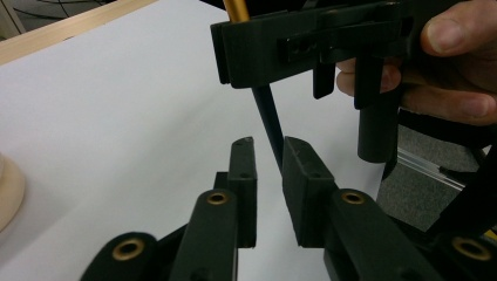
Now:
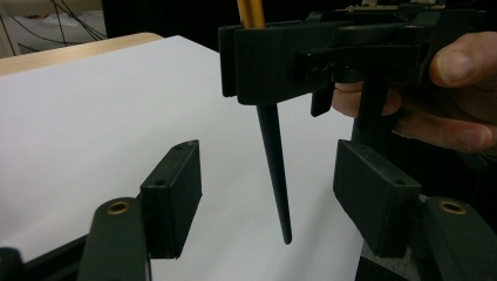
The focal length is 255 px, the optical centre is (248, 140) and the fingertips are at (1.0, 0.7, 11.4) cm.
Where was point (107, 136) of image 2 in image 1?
[124, 117]
